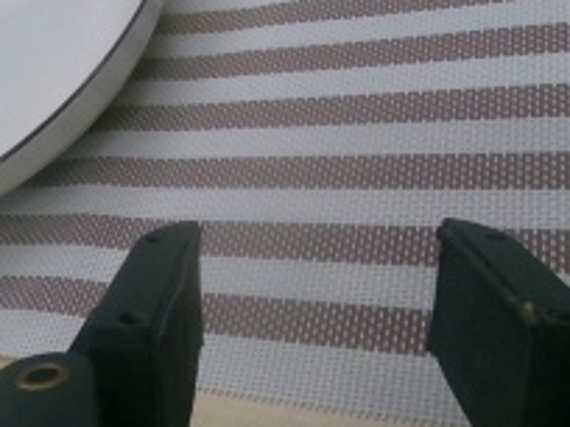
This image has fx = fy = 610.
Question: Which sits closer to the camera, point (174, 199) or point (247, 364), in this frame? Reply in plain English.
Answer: Of point (174, 199) and point (247, 364), the lower depth value goes to point (247, 364).

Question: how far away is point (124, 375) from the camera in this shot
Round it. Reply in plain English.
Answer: In this image, the depth of point (124, 375) is roughly 7 centimeters.

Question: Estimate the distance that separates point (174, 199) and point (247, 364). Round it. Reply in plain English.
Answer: The distance of point (174, 199) from point (247, 364) is about 6 centimeters.

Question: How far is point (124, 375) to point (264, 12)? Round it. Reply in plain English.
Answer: The distance of point (124, 375) from point (264, 12) is about 18 centimeters.

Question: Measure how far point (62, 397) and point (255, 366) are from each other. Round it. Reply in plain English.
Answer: Measured point to point, point (62, 397) and point (255, 366) are 9 centimeters apart.

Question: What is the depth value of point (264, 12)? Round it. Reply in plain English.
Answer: The camera sees point (264, 12) at a depth of 22 centimeters.

